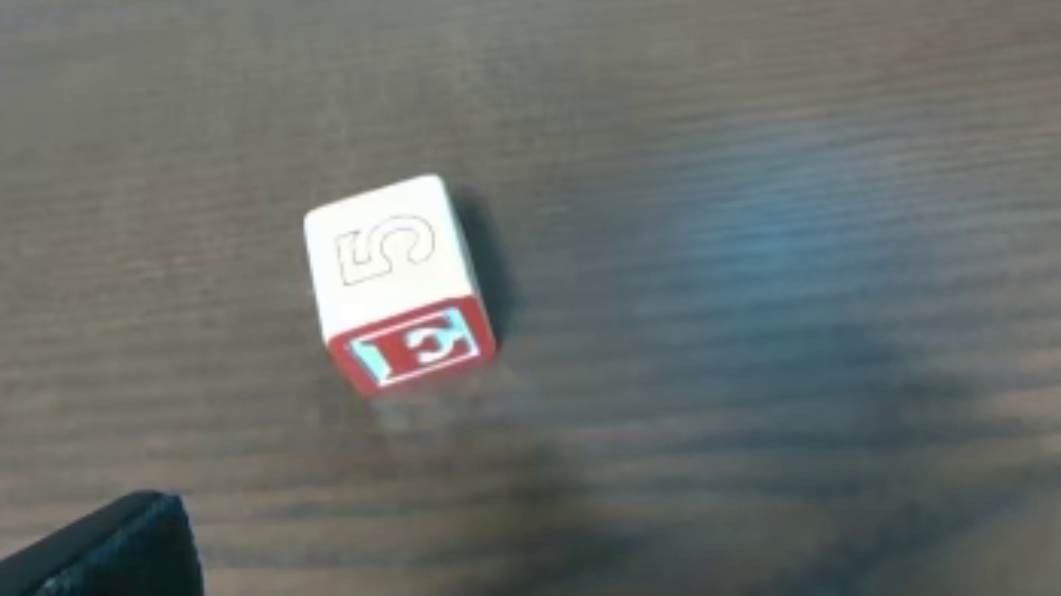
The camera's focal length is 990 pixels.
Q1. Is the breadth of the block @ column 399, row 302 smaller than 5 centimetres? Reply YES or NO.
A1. YES.

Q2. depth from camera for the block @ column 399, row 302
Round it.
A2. Estimated at 19 centimetres.

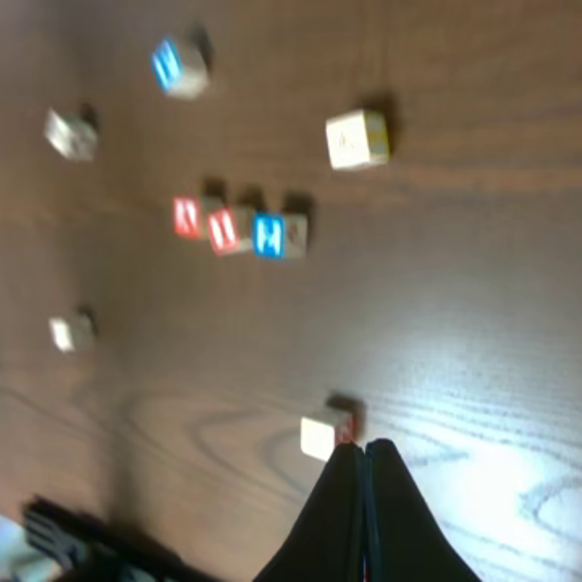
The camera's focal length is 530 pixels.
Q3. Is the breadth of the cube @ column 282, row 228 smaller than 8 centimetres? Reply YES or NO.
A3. YES.

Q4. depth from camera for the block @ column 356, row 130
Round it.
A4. Estimated at 35 centimetres.

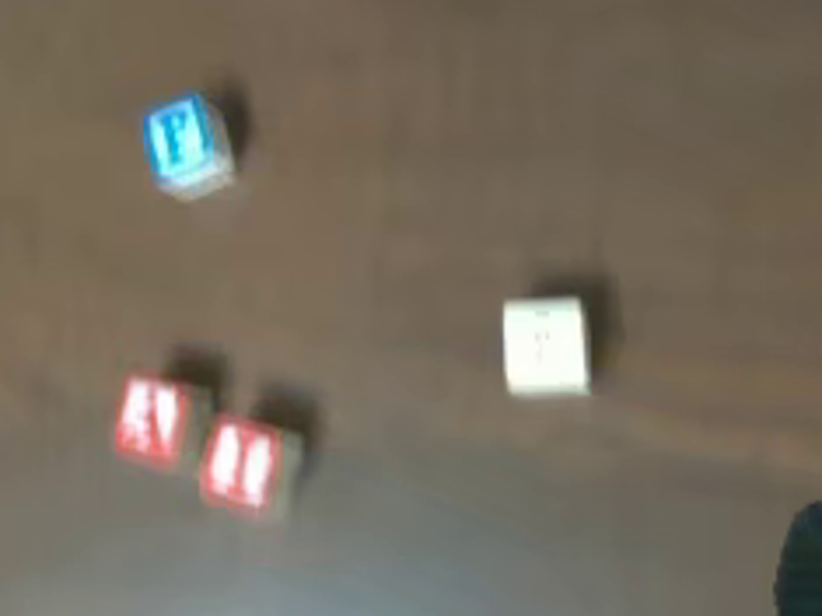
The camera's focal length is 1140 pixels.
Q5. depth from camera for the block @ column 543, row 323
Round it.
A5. Estimated at 45 centimetres.

